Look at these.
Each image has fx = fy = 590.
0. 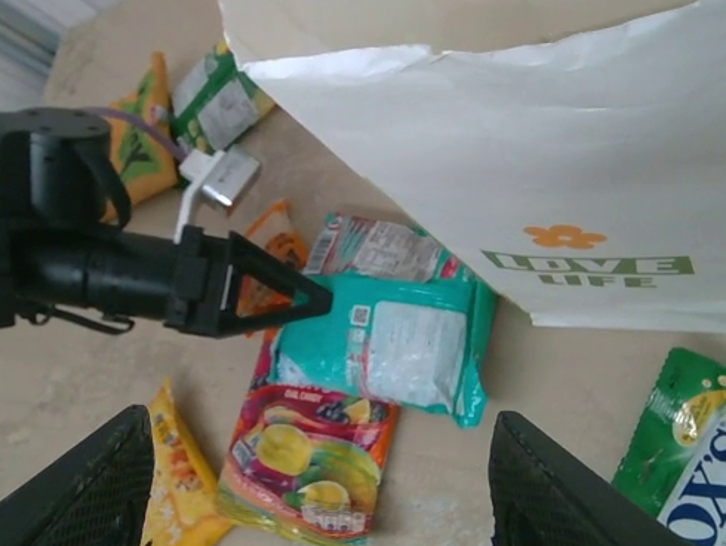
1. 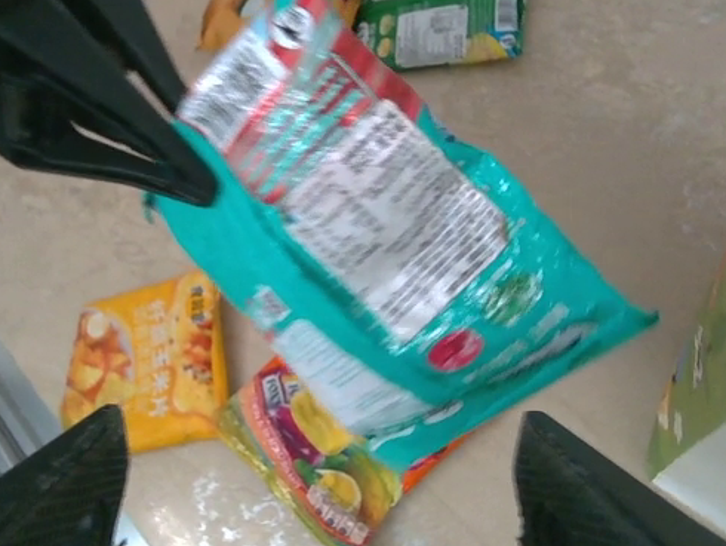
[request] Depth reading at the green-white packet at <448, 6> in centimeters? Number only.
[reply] 48.1
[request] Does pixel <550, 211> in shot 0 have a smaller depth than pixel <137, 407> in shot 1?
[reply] Yes
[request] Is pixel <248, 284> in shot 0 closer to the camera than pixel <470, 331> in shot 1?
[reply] No
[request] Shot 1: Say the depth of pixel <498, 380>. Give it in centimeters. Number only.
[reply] 18.4
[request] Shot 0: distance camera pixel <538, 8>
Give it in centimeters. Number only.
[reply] 37.8
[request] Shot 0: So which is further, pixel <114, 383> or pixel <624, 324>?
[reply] pixel <114, 383>
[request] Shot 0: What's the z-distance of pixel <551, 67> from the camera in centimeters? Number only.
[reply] 11.9
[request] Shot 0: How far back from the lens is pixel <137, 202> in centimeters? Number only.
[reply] 59.8
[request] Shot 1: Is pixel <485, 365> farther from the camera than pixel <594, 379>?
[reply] No
